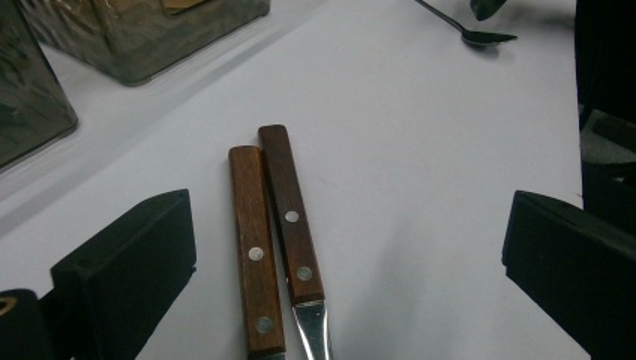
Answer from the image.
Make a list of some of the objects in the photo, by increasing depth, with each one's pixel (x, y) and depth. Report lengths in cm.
transparent plastic container: [35, 110], 15.0 cm
transparent plastic container: [129, 41], 18.1 cm

